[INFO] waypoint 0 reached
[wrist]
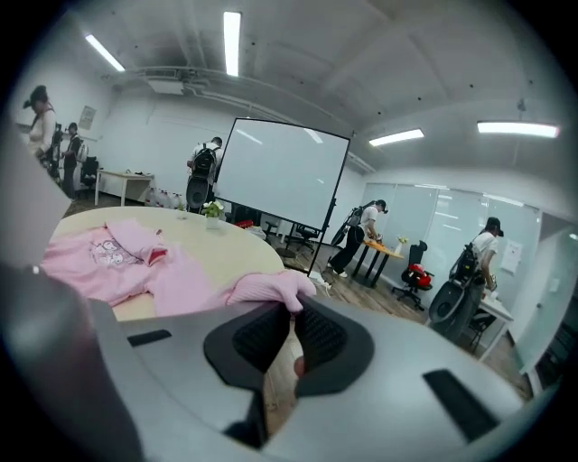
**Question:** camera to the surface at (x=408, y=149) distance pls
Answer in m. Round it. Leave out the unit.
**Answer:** 2.7

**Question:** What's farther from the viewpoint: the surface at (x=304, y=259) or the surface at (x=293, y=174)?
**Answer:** surface at (x=304, y=259)

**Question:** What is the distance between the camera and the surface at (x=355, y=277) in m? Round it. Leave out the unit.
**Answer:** 2.5

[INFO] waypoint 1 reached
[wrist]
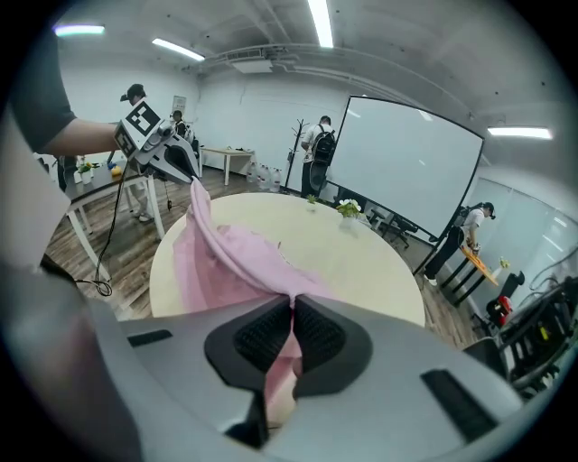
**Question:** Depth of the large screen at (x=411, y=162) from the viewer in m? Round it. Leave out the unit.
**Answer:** 0.8

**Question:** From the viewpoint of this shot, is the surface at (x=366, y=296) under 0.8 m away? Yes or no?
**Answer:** Yes.

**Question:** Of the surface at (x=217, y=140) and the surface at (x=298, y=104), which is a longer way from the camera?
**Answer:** surface at (x=217, y=140)

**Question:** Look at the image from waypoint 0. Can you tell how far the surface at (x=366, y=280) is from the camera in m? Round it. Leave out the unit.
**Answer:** 2.5

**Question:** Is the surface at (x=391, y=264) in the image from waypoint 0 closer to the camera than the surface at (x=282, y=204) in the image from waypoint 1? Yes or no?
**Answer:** No.

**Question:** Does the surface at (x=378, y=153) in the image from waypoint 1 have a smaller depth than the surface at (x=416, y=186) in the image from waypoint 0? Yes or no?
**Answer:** Yes.

